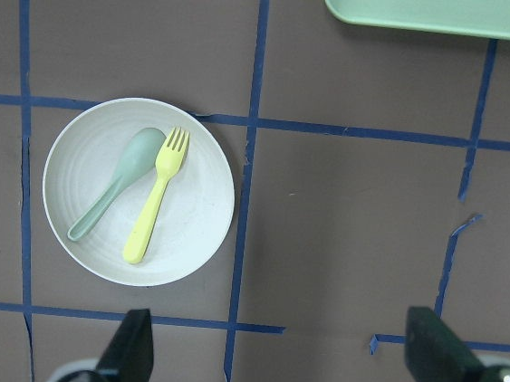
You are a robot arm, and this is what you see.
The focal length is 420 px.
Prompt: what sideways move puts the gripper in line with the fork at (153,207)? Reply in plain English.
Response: Close to 11.9 cm to the left.

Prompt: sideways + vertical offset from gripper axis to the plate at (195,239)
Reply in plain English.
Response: Move 7.6 cm to the left and 5.0 cm down.

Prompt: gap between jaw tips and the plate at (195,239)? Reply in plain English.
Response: approx 31.4 cm

